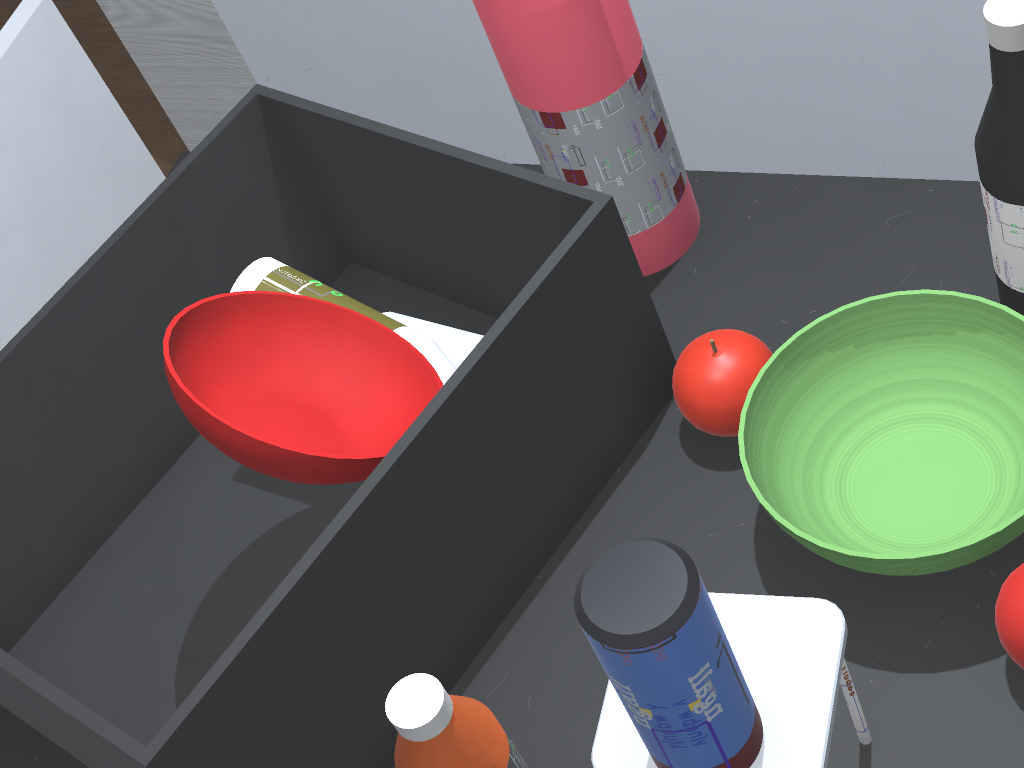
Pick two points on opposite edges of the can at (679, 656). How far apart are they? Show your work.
Real span ≈ 5.1 cm
Edge pixels: (613, 685), (725, 637)
Apparent span = √((725 − 613)² + (685 − 637)²) = 122 px
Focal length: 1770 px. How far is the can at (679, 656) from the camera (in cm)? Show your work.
Depth = focal length × real span ÷ apparent span = 1770 × 5.1 ÷ 122 = 74.0 cm
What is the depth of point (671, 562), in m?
0.720
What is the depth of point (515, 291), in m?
1.153
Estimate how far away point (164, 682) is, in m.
1.096
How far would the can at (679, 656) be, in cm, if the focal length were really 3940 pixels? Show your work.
Depth = focal length × real span ÷ apparent span = 3940 × 5.1 ÷ 122 = 164.7 cm
